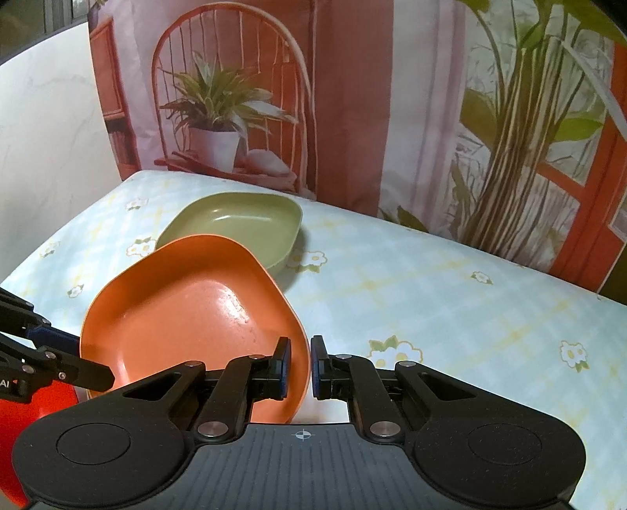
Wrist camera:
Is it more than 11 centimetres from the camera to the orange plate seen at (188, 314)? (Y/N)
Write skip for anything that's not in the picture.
Y.
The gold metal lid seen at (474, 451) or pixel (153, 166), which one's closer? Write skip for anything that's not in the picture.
skip
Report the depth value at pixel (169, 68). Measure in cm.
43.8 centimetres.
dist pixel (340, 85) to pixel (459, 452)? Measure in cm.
41.0 centimetres.
